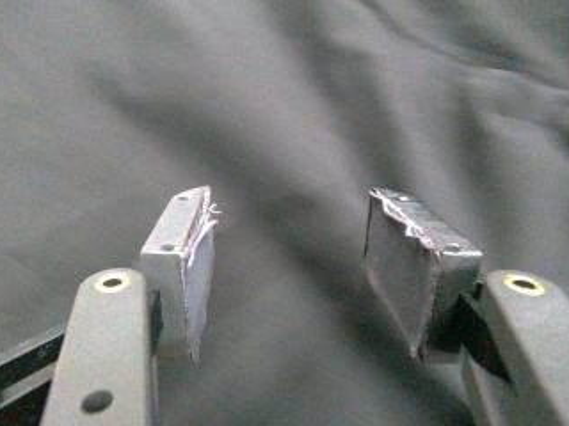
Given 12 inches, is point (246, 407) nearer the camera than that? Format: JSON
=> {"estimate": true}
What distance is point (367, 114) from the camera at, in inches? Format: JSON
=> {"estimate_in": 7.4}
What's the depth to point (242, 158), in inches? Format: JSON
=> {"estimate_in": 6.2}
How far away from the viewer does point (552, 189) sit, in inches? Format: JSON
=> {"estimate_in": 7.7}
Determine whether point (271, 386) or point (456, 265) is closer to the camera. Format: JSON
=> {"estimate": "point (456, 265)"}
